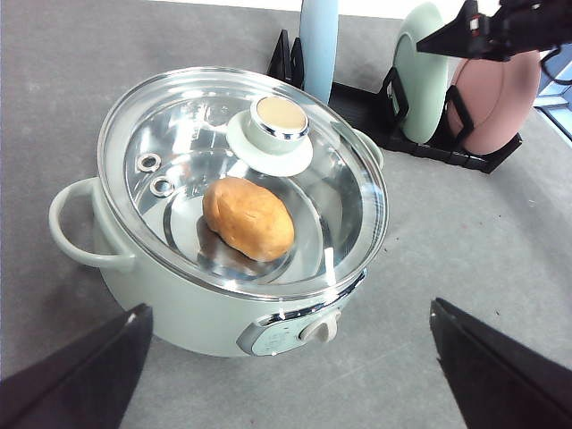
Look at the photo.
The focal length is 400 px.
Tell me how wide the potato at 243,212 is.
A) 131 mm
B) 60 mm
B
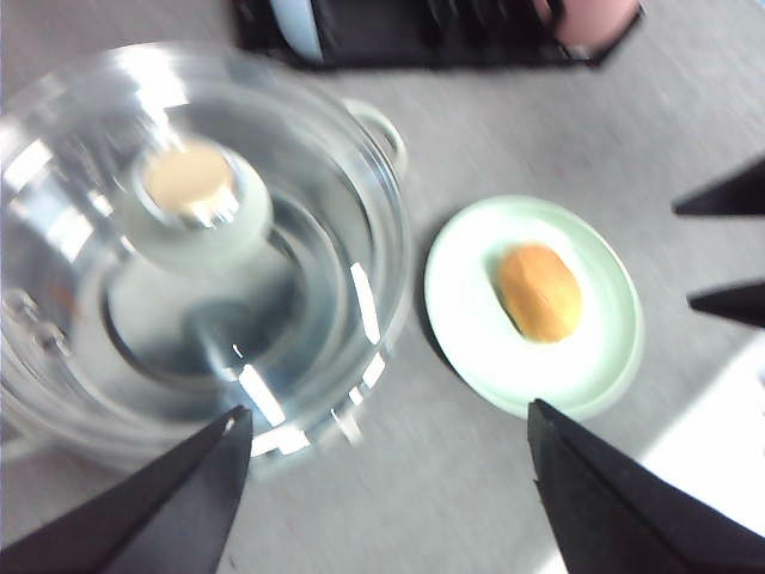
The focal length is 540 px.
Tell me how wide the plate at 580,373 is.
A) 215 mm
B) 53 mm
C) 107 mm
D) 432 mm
A
